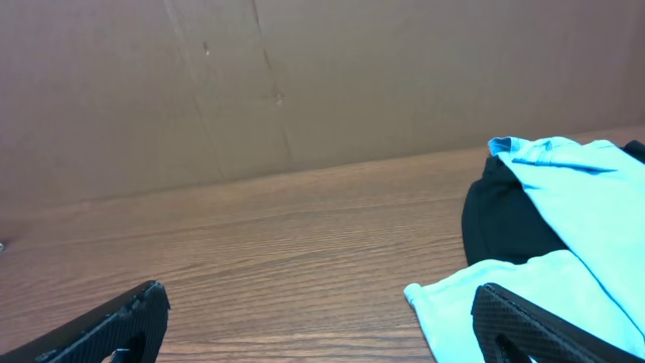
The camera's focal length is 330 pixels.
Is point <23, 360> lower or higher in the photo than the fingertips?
Lower.
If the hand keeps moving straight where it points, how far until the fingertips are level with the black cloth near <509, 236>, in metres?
0.236 m.
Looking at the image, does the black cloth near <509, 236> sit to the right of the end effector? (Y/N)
Y.
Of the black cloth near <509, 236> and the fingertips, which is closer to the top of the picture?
The black cloth near <509, 236>.
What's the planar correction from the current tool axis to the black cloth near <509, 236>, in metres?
Right by 0.212 m; down by 0.138 m.
